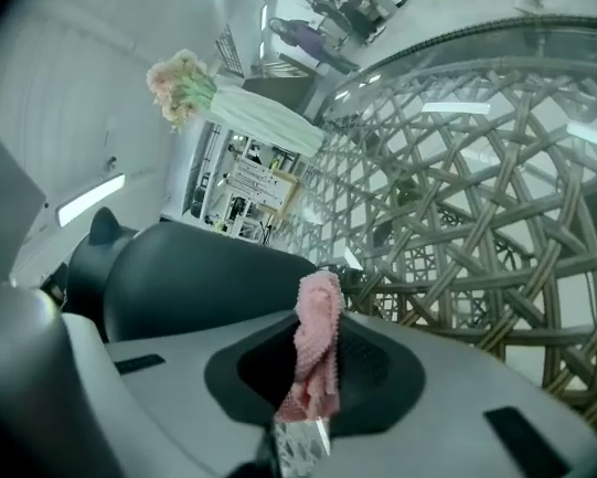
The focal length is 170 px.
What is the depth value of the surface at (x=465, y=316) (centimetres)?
5.9

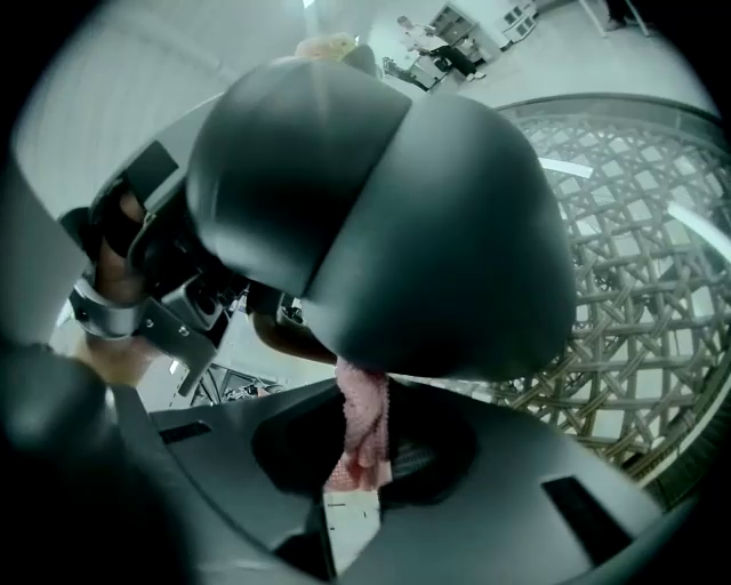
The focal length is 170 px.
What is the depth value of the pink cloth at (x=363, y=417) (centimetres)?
8.1

